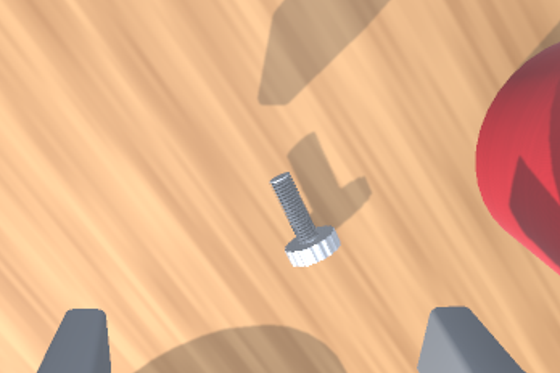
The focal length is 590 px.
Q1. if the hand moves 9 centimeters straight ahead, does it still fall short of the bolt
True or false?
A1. false

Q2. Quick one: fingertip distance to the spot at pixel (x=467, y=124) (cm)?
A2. 9

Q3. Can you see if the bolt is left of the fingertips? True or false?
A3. false

